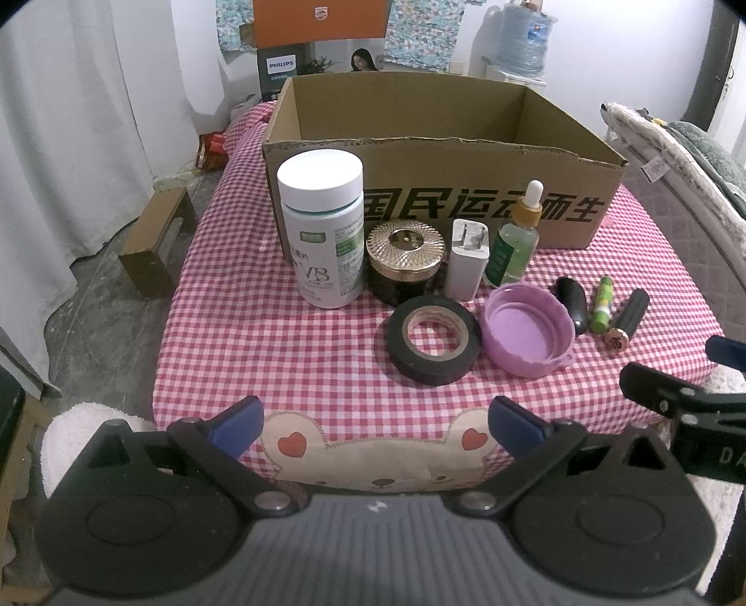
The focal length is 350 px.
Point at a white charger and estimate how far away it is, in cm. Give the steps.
Pixel: (467, 265)
Edges: (449, 258), (487, 263)
Size in the image = sqrt((487 - 449)**2 + (263 - 258)**2) = 38 px
True size ~ 2.8 cm
Distance from the camera = focal length * true size / size in the image = 350 * 2.8 / 38 = 25.8 cm
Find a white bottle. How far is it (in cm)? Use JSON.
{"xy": [323, 232], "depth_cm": 19.8}
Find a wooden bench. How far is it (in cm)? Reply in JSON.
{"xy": [155, 246], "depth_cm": 75.8}
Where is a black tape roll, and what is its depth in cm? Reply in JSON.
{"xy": [433, 339], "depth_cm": 24.7}
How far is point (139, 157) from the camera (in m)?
1.072
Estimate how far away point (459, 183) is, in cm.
23.9
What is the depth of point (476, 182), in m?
0.239
